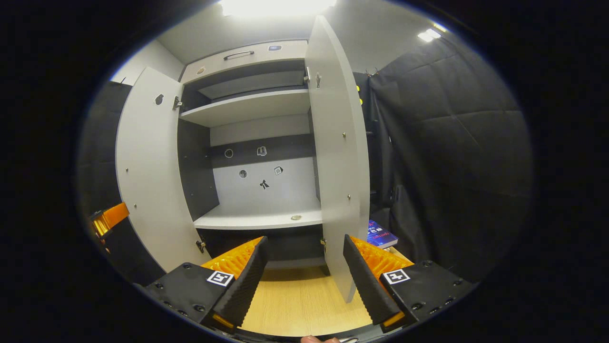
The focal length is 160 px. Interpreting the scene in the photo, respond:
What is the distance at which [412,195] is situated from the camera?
78.0cm

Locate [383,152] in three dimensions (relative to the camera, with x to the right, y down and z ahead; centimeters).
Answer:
(54.7, -18.0, 96.8)

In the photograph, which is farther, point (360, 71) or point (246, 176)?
point (360, 71)

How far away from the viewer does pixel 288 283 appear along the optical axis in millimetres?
534

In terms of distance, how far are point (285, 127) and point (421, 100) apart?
0.73 meters

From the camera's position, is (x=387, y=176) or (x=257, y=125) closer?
(x=257, y=125)

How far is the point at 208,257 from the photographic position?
0.47 m

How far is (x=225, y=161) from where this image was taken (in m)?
0.65

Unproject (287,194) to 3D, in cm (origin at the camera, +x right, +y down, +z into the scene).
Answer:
(-8.5, 9.9, 69.4)

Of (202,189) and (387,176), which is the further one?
(387,176)

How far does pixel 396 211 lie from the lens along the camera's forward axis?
3.025ft

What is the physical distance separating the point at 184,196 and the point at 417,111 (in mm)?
1175

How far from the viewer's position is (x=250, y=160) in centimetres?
65.7

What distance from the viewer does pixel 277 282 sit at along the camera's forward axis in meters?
0.54

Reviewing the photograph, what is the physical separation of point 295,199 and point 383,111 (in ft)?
2.97

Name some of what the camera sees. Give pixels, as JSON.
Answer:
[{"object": "wooden floor", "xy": [299, 300]}, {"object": "cabinet", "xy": [252, 107]}, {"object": "book", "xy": [380, 236]}]

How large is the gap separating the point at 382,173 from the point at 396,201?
25.0 centimetres

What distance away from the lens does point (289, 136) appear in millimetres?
657
